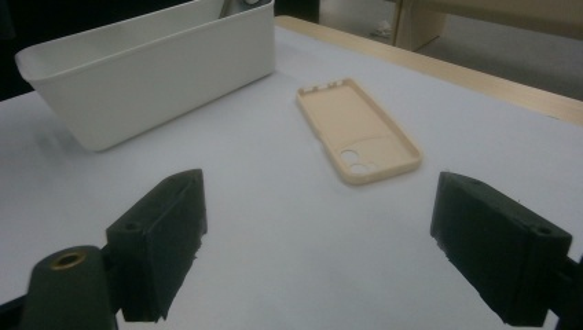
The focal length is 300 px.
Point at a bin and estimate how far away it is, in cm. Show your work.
Pixel: (157, 62)
Edges: (47, 103), (272, 40)
Apparent size = √((272 − 47)² + (103 − 40)²) = 234 px
Real size ≈ 25.7 cm
Distance from the camera = focal length × real size / apparent size = 300 × 25.7 / 234 = 32.9 cm
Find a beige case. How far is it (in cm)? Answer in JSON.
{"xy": [354, 127], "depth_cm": 33.4}
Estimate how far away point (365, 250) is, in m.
0.227
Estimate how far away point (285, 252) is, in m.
0.230
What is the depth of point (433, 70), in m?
0.455
